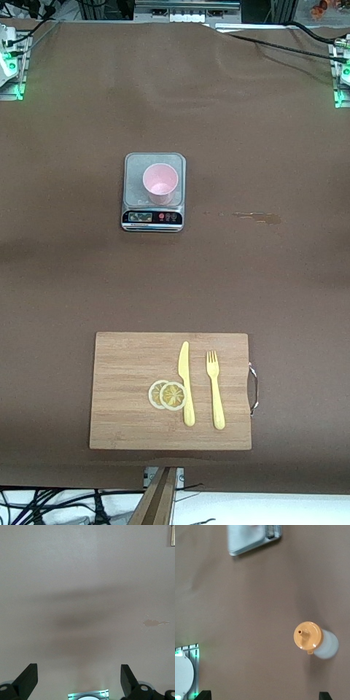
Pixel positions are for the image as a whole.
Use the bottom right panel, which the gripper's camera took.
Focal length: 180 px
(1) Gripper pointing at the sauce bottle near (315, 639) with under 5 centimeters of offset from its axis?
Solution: No
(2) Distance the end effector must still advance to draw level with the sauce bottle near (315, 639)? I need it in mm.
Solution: 167 millimeters forward.
